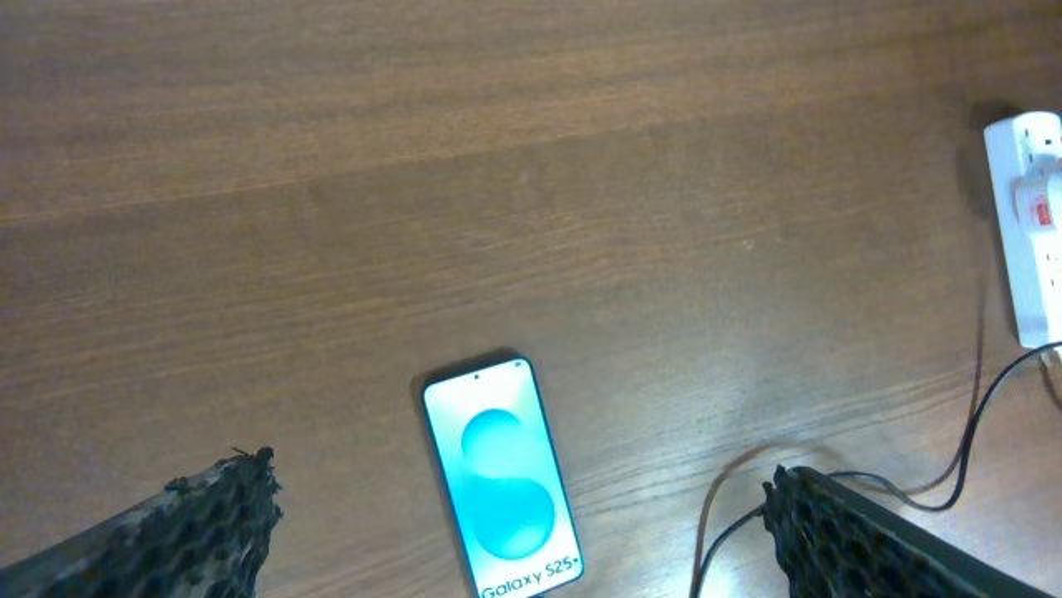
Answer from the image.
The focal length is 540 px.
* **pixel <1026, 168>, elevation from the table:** 1.0 inches
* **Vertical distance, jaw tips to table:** 10.4 inches
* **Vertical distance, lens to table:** 14.1 inches
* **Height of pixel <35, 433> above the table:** 0.0 inches
